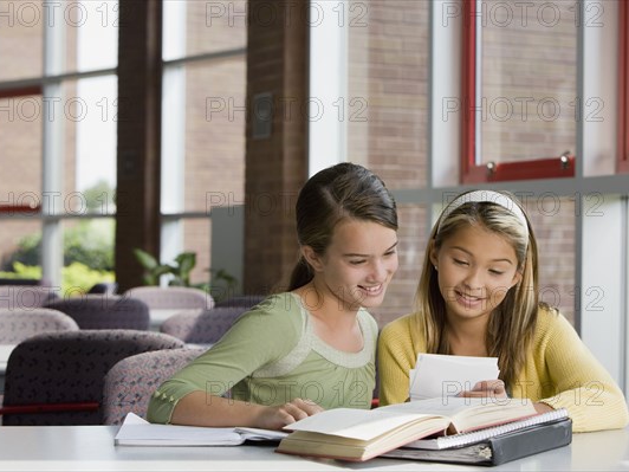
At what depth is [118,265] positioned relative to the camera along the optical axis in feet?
44.4

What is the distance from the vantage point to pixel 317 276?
3.35 meters

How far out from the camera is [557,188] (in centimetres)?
705

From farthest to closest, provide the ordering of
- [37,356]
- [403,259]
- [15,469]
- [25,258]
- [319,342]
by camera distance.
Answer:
1. [25,258]
2. [403,259]
3. [37,356]
4. [319,342]
5. [15,469]

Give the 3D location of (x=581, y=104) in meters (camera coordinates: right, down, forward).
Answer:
(1.04, -0.51, 6.81)

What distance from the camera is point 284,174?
993cm

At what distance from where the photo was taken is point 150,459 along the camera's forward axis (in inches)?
99.1

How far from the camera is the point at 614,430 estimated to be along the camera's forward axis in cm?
308

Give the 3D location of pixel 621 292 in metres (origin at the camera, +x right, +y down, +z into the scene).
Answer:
(1.19, 0.22, 6.76)

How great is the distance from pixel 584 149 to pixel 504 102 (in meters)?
1.15

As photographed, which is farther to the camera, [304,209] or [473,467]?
[304,209]

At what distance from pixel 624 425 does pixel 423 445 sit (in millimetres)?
699

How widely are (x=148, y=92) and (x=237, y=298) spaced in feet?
18.9

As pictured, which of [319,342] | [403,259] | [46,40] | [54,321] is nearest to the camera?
[319,342]

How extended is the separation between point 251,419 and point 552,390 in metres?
0.87

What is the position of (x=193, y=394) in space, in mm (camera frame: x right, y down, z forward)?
(-200, 261, 2882)

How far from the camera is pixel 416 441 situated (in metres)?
2.55

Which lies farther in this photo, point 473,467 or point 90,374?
point 90,374

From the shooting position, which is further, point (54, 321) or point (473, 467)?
point (54, 321)

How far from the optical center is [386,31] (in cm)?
920

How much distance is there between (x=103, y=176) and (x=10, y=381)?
12.8 metres

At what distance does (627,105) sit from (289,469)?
4.59 metres

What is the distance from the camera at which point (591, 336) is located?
6.77 m
